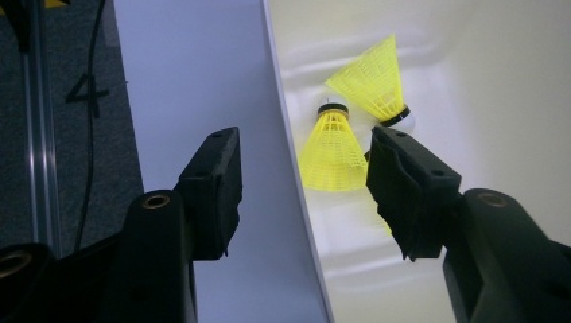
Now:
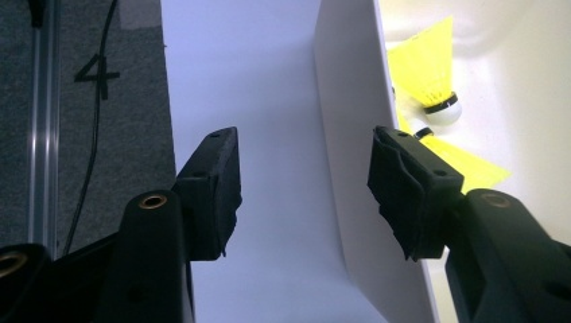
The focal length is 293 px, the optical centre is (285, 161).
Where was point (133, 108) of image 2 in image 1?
[125, 124]
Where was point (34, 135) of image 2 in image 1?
[31, 158]
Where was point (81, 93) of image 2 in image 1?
[73, 113]
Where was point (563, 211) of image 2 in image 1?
hidden
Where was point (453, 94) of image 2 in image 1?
[405, 107]
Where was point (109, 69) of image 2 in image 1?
[98, 87]
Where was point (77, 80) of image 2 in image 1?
[68, 101]
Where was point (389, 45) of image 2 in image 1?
[344, 61]
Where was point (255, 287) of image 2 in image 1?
[228, 307]
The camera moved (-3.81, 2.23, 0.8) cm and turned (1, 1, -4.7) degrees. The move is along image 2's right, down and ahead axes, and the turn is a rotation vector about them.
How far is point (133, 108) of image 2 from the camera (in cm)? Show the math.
Same point in image 1: (125, 124)
Lens distortion: small
Corrected for the turn = (125, 124) rotated by (-1, -1, 4.7) degrees = (122, 116)
Shift in x = 122 - 133 = -11 px
Pixels from centre = 122 - 285 = -163 px
Depth = (focal length × move right - pixels from centre × move ahead) / shift = (293 × (-3.81) - (-163) × 0.8) / (-11) = (-1116.33 - (-130.4)) / (-11) = -985.93 / (-11) = 89.6 cm
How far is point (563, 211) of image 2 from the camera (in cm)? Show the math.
Same point in image 1: hidden, so can't triangulate
Estimated depth ≈ 22.4 cm
